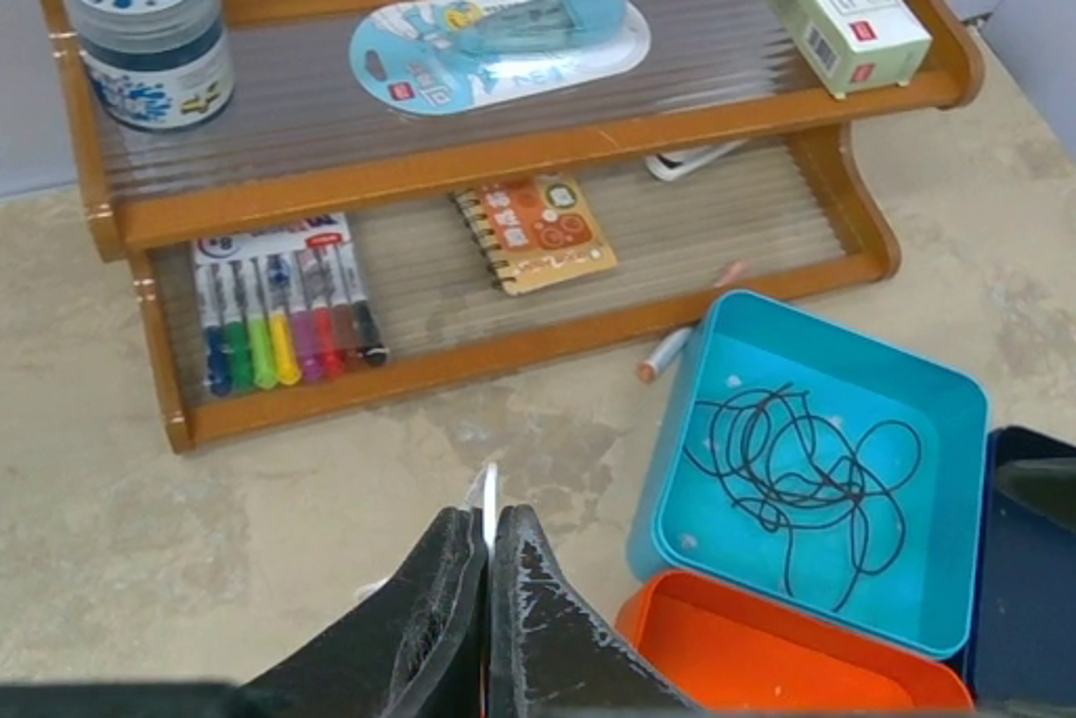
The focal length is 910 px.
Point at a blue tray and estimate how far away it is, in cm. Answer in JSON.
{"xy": [764, 345], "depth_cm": 60.9}
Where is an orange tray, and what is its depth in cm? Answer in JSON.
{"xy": [745, 653], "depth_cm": 51.7}
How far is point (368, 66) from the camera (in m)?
0.464
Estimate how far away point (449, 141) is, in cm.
45.2
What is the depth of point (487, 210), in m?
0.592
